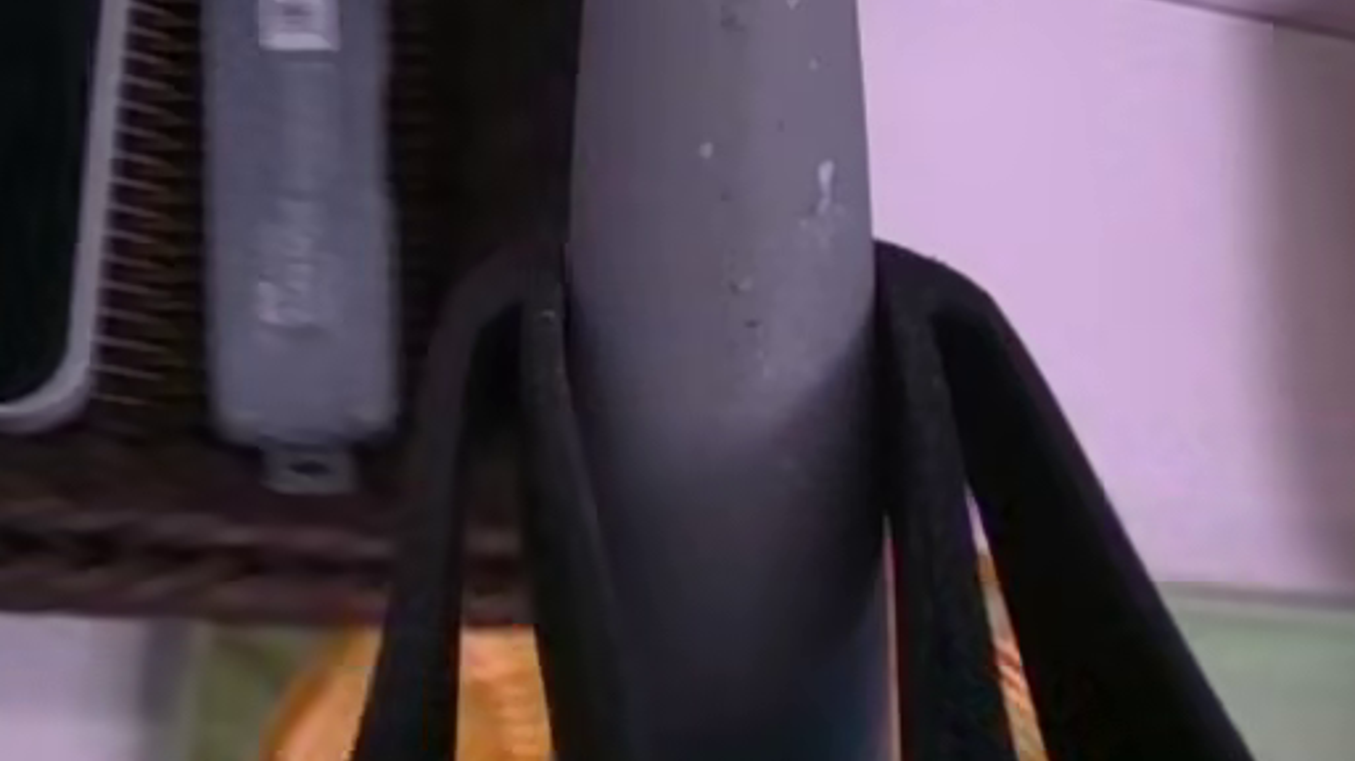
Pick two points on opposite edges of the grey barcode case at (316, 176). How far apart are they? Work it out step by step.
Actual span ≈ 3.8 cm
Opposite edges: (205, 178), (390, 175)
Span in the image = √((390 - 205)² + (178 - 175)²) = 185 px
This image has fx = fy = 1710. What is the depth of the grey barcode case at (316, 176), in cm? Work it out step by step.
Depth = focal length · actual span / span in the image = 1710 · 3.8 / 185 = 35.1 cm
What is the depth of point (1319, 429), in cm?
43.0
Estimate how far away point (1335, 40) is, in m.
0.47
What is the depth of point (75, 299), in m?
0.33
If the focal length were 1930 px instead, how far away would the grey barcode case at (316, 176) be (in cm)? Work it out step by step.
Depth = focal length · actual span / span in the image = 1930 · 3.8 / 185 = 39.6 cm
